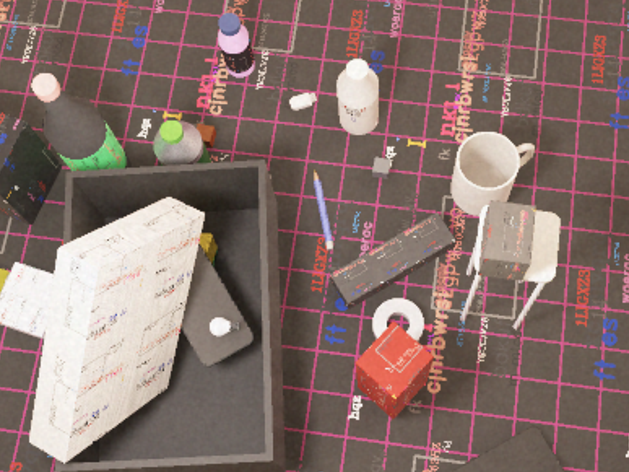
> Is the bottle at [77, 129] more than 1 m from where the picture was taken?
Yes.
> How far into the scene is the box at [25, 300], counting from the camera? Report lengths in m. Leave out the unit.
1.43
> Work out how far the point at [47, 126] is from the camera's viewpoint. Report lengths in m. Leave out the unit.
1.31
